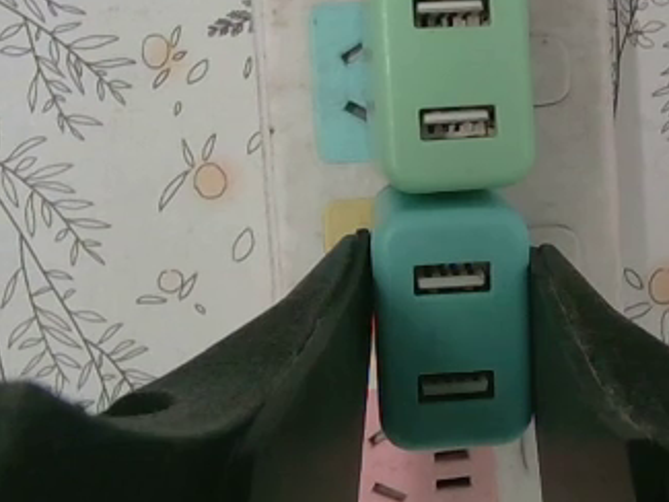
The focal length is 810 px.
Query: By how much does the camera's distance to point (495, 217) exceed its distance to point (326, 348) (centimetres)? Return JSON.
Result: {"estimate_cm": 3.0}
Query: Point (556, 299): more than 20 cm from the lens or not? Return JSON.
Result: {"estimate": false}
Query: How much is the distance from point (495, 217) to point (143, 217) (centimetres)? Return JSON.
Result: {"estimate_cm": 10.7}
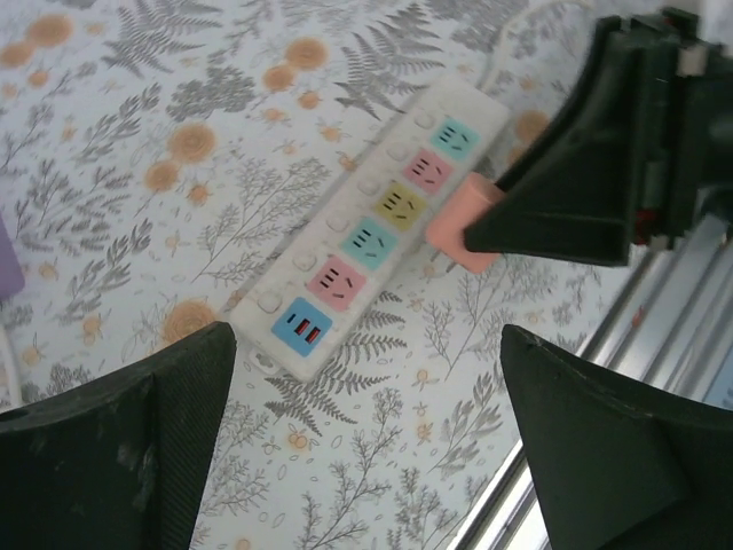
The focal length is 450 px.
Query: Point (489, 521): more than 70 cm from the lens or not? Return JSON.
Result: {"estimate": false}
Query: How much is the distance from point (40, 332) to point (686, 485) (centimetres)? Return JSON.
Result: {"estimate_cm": 41.5}
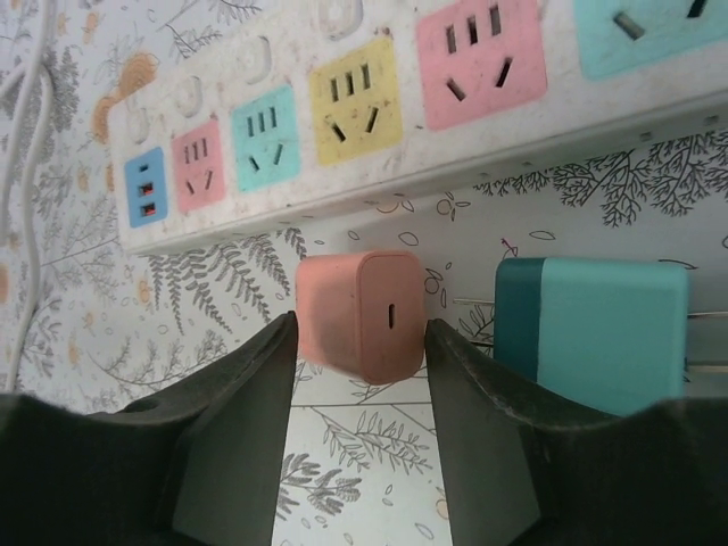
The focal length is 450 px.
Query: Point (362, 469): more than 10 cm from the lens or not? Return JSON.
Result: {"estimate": true}
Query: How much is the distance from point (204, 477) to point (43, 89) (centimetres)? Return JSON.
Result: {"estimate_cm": 38.1}
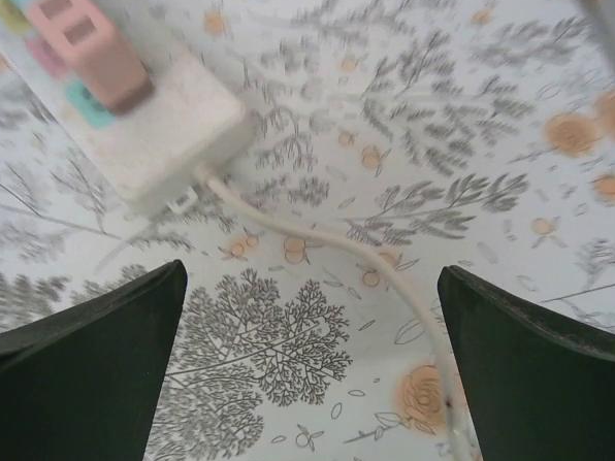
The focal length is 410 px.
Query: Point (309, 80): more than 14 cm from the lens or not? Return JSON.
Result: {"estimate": true}
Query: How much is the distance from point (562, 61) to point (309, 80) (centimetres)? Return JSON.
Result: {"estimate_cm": 16.4}
